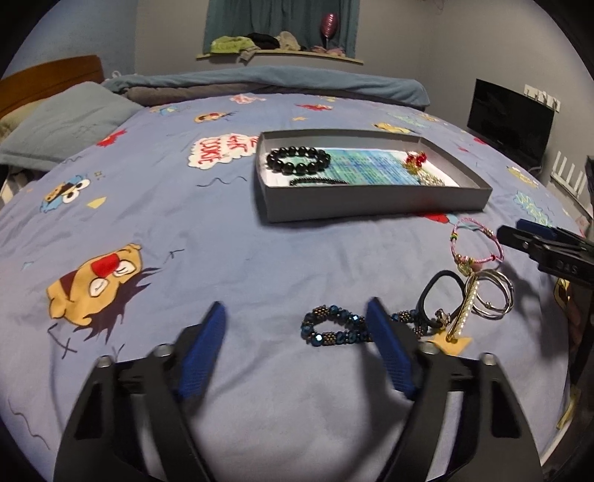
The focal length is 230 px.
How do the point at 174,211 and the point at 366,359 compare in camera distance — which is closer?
the point at 366,359

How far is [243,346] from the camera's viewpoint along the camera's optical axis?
11.2cm

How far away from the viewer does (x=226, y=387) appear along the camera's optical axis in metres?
0.09

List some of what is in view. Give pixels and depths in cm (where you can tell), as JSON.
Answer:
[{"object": "grey pillow", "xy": [63, 126]}, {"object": "black screen", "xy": [511, 119]}, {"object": "blue bead bracelet", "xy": [334, 328]}, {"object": "grey tray", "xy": [371, 204], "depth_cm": 20.4}, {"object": "pink cord bracelet", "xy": [477, 241]}, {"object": "rolled blanket", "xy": [278, 80], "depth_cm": 90.1}]

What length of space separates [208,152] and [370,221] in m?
0.27

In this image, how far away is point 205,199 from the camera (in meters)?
0.22

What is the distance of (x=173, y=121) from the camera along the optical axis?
51.3cm

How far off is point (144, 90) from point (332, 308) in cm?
126.7

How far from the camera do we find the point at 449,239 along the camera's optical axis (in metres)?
0.19

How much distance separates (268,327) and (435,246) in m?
0.16

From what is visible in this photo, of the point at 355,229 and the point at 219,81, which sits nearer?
the point at 355,229

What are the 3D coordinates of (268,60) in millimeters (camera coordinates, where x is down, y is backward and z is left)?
(-1744, -1628, 267)

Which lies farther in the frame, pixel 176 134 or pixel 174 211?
pixel 176 134

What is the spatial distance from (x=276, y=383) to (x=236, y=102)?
2.822ft

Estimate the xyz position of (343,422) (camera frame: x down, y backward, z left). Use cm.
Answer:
(8.6, -8.4, -2.2)

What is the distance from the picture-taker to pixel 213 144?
0.34m

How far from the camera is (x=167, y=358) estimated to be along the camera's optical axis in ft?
0.22

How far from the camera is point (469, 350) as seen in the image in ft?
0.35
